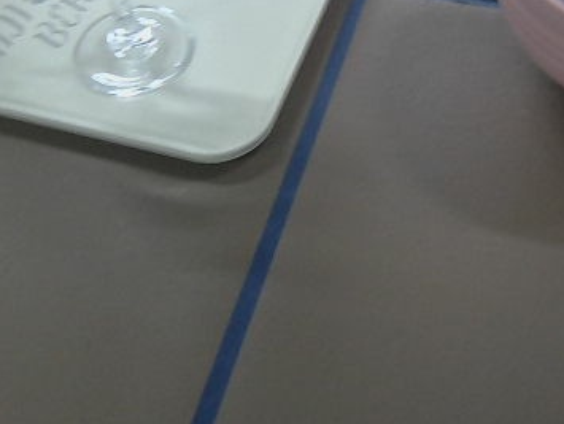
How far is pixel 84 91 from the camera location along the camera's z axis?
1.472 ft

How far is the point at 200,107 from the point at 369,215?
4.78 inches

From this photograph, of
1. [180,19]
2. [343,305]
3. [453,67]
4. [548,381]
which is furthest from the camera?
[180,19]

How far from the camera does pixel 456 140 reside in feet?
1.32

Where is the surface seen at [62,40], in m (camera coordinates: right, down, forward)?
(-0.135, -0.107, 0.472)

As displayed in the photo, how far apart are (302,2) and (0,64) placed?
18.7cm

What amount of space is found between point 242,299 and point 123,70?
0.17 metres

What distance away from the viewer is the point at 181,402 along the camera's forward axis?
0.35 meters

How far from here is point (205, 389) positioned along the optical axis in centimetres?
34.8

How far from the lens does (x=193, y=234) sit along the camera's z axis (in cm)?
39.1

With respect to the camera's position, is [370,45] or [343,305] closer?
[343,305]

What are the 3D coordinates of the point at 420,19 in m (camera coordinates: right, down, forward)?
(0.087, -0.121, 0.454)

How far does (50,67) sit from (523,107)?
0.928ft

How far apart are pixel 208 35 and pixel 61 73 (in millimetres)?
90

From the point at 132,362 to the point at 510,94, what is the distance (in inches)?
9.89

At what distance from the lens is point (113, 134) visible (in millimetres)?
422

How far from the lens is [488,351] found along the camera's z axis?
0.34m

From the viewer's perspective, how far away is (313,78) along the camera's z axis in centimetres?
43.8

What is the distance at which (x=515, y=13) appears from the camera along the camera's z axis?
1.183 ft

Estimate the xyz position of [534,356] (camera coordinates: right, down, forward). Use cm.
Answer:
(11.7, 6.8, 33.6)

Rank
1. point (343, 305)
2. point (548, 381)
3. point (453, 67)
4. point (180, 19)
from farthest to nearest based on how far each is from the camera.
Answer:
point (180, 19) → point (453, 67) → point (343, 305) → point (548, 381)

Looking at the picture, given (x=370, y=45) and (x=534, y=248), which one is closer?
(x=534, y=248)

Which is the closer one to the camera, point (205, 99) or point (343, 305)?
point (343, 305)
